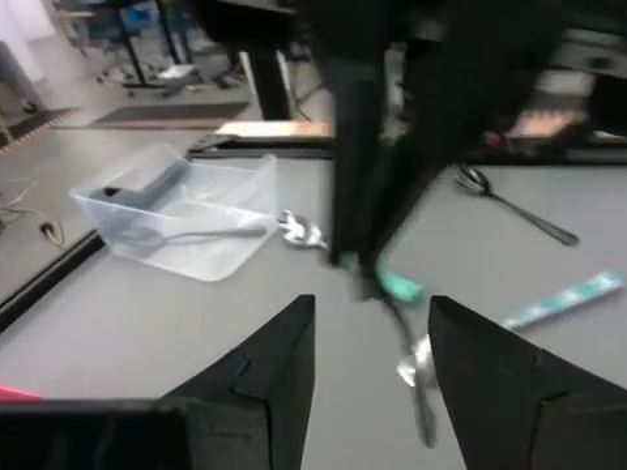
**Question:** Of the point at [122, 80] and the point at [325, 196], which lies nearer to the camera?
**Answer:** From the camera's viewpoint, the closer of the point at [122, 80] and the point at [325, 196] is the point at [325, 196].

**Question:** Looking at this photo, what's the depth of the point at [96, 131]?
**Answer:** The camera depth at the point at [96, 131] is 3.79 metres.

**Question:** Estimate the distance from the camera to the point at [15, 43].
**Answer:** The distance from the camera to the point at [15, 43] is 4.77 metres.

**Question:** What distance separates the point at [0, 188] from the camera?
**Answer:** Along the camera's viewing axis, the point at [0, 188] is 3.06 metres out.

